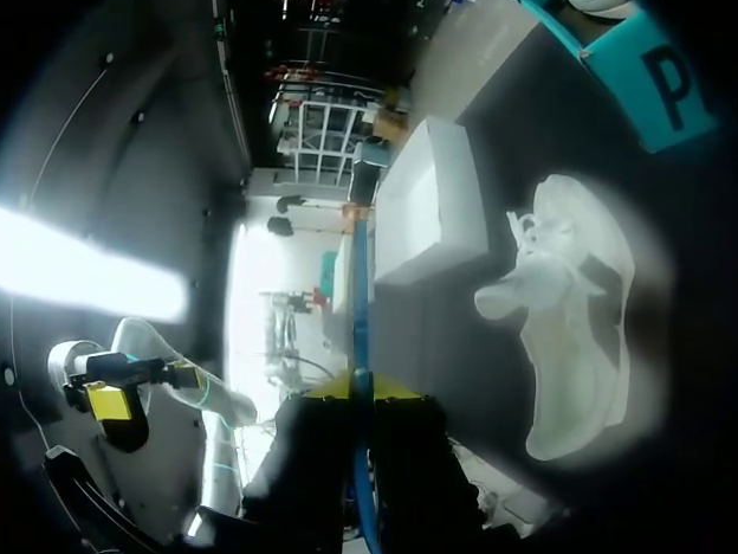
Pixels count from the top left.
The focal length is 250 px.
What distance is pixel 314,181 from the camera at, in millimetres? The depth is 4752 millimetres.
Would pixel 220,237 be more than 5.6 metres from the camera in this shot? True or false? false
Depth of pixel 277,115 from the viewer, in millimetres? The depth is 3822 millimetres.
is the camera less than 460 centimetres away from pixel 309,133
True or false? true
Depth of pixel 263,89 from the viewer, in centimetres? Pixel 263,89 sits about 308.8 centimetres away.
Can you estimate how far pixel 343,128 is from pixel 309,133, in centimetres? Roughly 58.0 centimetres in a straight line.
